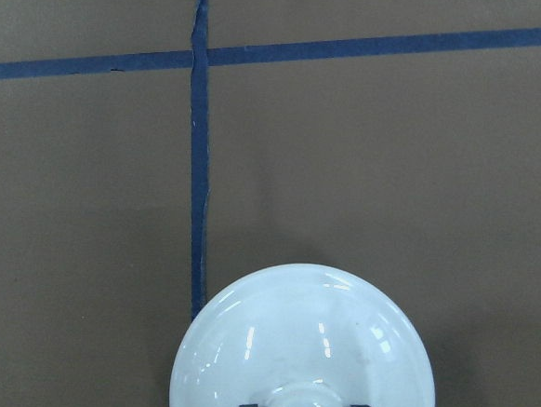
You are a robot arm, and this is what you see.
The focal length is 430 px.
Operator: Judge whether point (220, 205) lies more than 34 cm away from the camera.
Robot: No
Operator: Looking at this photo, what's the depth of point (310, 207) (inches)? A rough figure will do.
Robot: 9
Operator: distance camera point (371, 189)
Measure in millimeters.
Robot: 222
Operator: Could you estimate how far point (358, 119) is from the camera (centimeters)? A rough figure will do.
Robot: 23
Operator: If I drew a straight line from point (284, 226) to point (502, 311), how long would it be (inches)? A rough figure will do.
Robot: 4
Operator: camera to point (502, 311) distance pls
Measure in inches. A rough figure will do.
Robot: 8
